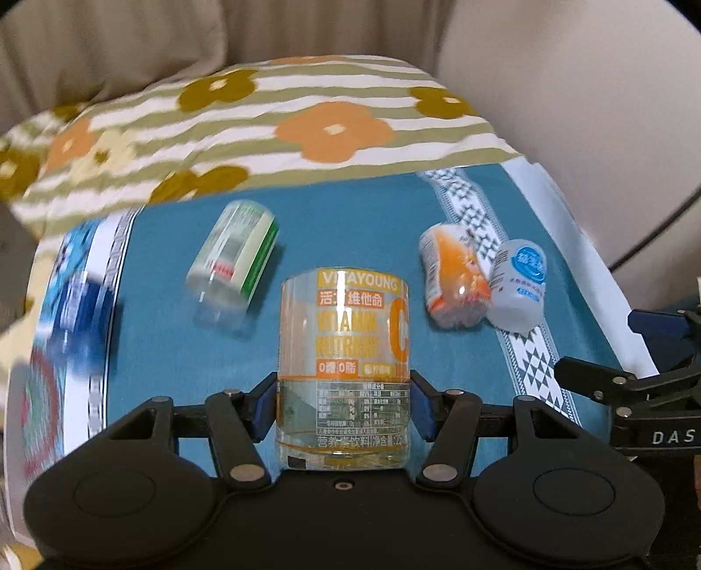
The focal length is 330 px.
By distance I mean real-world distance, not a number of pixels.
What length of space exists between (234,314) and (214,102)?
0.815 m

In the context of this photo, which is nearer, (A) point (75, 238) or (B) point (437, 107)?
(A) point (75, 238)

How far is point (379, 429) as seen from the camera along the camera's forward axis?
0.116 metres

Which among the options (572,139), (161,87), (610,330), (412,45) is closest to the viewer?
(610,330)

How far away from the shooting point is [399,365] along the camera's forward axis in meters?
0.127

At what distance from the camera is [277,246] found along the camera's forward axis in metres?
0.328

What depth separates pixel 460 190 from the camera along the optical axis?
38.8cm

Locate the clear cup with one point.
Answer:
(345, 364)

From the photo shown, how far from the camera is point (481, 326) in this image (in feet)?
0.988

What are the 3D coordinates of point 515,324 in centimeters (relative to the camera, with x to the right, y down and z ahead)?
(16.1, 1.8, 28.0)

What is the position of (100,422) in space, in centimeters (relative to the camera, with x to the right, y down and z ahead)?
(-23.0, 11.1, 22.8)

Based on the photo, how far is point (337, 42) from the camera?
984 mm

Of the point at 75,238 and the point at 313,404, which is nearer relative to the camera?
the point at 313,404

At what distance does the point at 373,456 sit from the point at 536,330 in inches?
10.62

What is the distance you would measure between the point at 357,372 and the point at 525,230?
354mm

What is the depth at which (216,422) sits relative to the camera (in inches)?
3.22

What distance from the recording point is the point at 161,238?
1.077 ft

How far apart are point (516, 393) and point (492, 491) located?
10.25 inches
